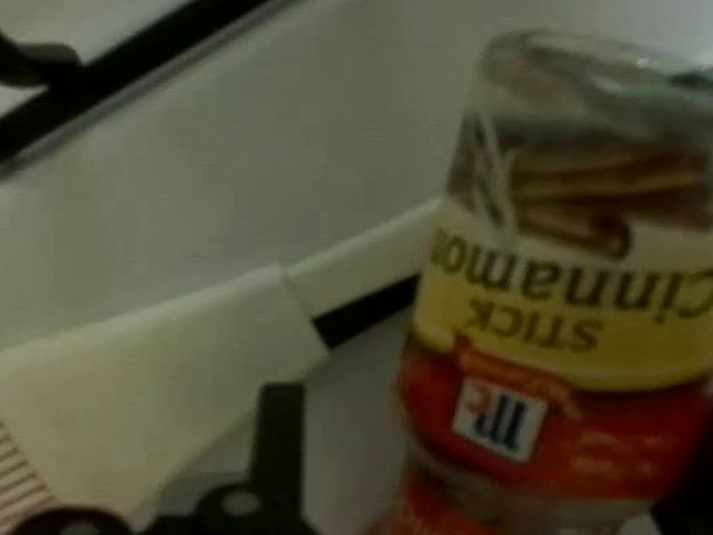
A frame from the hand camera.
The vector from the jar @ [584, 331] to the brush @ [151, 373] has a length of 89 millimeters.
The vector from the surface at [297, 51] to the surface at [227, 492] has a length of 90 millimeters.
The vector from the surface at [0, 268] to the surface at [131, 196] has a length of 31 millimeters.
